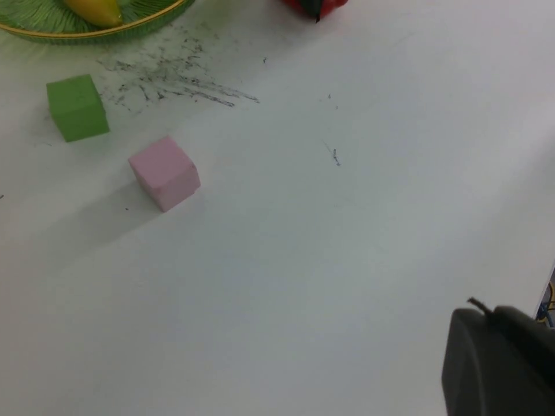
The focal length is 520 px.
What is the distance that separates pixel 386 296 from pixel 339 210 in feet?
0.250

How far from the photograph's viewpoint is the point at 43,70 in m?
0.466

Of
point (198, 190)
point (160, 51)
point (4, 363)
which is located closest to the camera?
point (4, 363)

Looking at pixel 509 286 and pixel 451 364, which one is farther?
pixel 509 286

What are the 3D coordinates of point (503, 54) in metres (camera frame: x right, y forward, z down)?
(0.213, 0.494, -0.144)

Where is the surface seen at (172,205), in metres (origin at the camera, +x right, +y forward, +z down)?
(-0.079, 0.394, -0.002)

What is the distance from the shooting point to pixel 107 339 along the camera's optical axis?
34.3 cm

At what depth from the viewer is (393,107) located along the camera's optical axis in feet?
1.502

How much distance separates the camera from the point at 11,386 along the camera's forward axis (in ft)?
1.068

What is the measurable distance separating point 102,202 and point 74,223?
0.025 meters

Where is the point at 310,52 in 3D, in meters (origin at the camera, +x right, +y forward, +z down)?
(0.031, 0.491, -0.146)

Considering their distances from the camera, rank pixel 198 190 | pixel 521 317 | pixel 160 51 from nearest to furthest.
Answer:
pixel 521 317
pixel 198 190
pixel 160 51

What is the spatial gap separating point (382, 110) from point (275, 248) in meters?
0.165

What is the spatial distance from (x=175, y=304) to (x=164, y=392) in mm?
58

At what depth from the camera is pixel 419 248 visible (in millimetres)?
386

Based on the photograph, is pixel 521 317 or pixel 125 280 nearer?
pixel 521 317

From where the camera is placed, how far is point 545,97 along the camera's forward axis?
46.6cm

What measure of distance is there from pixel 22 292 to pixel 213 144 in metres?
0.179

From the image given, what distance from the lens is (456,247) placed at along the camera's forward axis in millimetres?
386

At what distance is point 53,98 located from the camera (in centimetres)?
40.7

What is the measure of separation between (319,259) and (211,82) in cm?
19.5

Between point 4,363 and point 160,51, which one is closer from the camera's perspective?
point 4,363

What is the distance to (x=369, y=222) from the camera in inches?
15.58
